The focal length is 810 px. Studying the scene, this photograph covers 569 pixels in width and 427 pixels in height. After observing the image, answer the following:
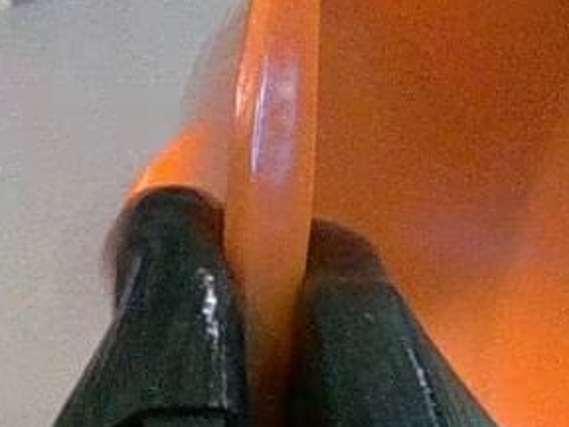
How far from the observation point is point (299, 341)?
75 mm

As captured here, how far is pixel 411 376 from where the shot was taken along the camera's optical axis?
0.221ft

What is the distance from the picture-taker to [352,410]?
0.214 feet

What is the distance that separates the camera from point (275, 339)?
7.7 cm

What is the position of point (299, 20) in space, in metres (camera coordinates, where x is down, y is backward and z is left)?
(-0.020, -0.083, -0.001)

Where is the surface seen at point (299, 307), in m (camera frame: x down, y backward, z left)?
(0.009, -0.077, -0.001)

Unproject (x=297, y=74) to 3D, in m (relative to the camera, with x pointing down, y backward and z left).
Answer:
(-0.014, -0.081, -0.001)

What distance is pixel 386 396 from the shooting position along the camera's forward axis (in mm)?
66

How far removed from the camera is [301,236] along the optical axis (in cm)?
7.9

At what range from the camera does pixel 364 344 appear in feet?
0.228

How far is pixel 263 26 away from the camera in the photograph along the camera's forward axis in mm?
82

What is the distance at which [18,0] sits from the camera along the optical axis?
0.765 meters
